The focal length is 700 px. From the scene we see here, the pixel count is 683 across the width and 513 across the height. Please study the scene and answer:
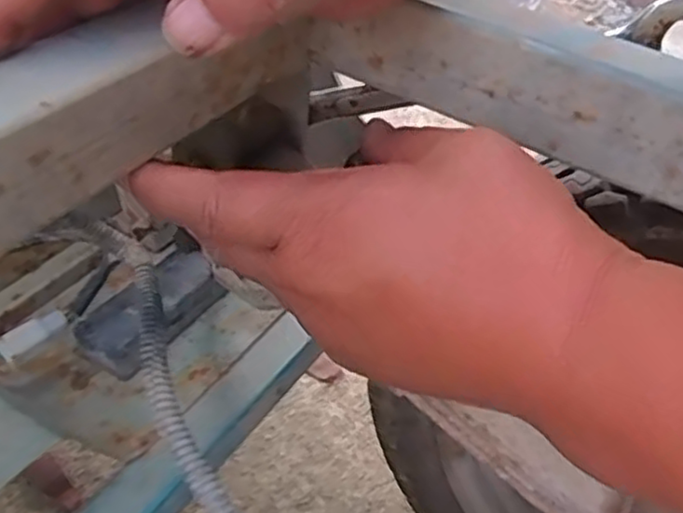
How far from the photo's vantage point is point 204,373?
372 mm

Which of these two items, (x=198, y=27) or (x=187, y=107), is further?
(x=187, y=107)

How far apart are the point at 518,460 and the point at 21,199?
0.742 feet

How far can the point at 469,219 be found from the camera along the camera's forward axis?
19.6 centimetres

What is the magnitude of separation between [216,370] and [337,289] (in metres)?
0.189

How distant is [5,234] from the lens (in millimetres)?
190

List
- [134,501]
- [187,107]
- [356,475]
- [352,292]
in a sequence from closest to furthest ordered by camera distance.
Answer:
[352,292] → [187,107] → [134,501] → [356,475]

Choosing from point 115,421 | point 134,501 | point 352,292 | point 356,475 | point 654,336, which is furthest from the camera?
point 356,475

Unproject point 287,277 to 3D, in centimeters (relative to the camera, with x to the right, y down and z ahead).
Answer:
(-1.7, 0.6, 21.6)

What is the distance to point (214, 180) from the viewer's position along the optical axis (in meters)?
0.219

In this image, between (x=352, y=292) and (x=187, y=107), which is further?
(x=187, y=107)

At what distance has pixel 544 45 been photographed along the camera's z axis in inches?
9.53

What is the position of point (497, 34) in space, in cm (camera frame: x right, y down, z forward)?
(5.5, -7.8, 24.9)

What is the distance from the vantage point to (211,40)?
0.187 metres

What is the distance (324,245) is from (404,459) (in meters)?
0.344

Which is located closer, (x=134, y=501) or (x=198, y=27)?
(x=198, y=27)

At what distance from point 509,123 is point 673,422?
128 mm

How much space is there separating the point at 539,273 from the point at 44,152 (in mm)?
138

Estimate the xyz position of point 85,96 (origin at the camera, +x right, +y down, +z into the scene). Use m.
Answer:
(-0.071, -0.044, 0.194)

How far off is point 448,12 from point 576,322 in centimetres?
13.2

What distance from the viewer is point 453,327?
19.6cm

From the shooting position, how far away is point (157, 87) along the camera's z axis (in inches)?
8.62

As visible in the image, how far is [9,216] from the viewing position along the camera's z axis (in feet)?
0.619
